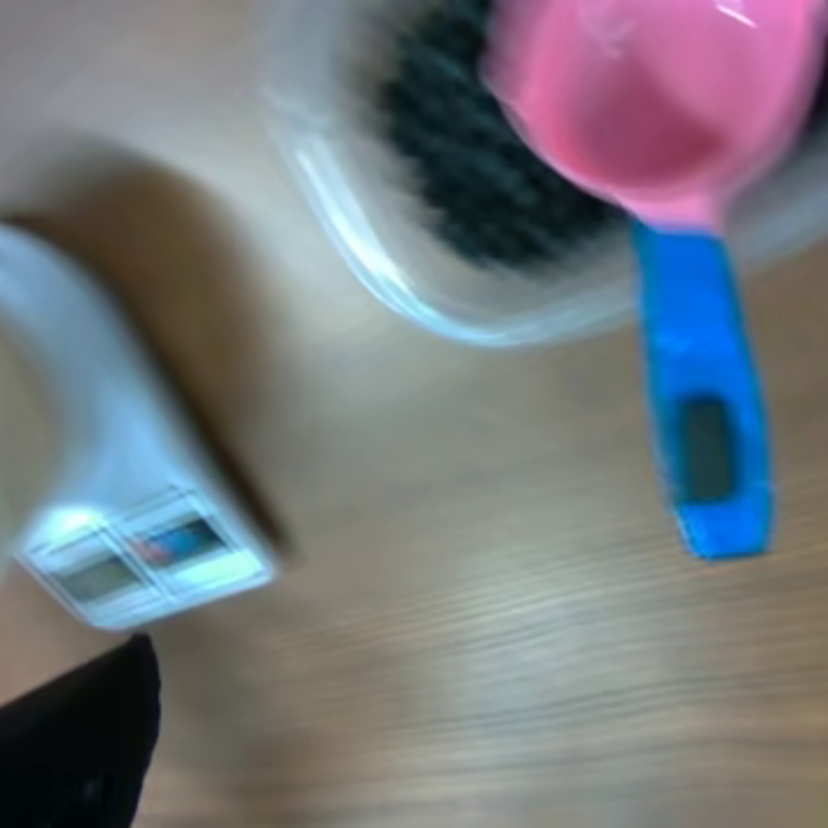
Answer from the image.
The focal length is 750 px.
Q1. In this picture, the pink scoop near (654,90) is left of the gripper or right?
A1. right

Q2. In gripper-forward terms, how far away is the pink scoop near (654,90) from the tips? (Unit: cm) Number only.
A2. 13.3

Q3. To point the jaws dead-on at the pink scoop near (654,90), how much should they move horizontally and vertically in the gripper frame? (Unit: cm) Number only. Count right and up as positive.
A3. (3.3, 6.7)

